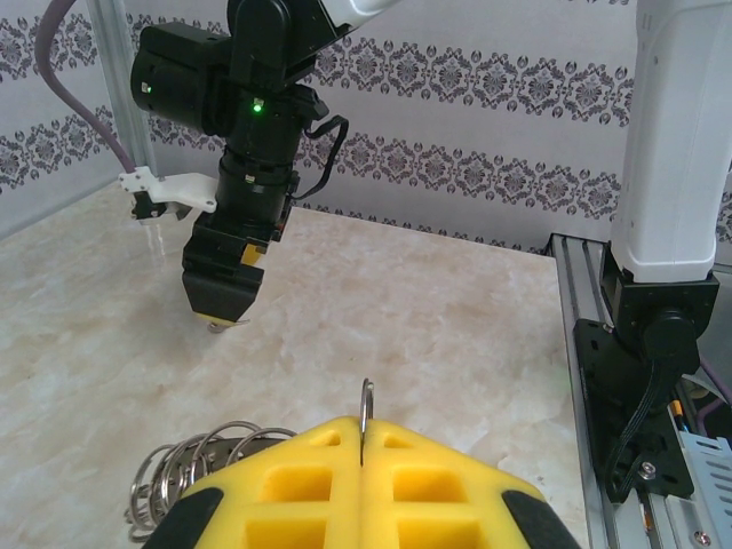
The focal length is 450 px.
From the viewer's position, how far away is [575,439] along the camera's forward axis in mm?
379

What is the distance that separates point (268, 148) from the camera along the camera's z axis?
31.8cm

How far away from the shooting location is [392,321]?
0.493 m

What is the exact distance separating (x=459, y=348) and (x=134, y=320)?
34.0 cm

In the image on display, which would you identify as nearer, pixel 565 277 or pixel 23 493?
pixel 23 493

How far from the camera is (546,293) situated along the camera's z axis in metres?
0.553

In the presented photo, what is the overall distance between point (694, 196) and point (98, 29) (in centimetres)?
82.3

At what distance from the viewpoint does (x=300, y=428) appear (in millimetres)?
374

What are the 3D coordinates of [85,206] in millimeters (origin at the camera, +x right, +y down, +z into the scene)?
(-410, -108, 670)

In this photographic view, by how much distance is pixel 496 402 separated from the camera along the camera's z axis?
40.8 centimetres

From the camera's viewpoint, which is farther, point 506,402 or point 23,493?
point 506,402

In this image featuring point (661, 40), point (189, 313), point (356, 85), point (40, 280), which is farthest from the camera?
point (356, 85)

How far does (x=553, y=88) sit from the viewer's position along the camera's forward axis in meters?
0.581

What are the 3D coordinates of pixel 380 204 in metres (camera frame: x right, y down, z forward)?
(0.036, -0.122, 0.742)

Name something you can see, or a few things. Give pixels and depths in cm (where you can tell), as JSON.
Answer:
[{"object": "keyring", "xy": [189, 471]}, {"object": "marbled bench", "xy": [435, 309], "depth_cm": 51.7}]

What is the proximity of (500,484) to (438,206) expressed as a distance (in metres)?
0.671

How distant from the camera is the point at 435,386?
42.1 centimetres

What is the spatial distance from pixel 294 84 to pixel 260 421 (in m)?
0.267
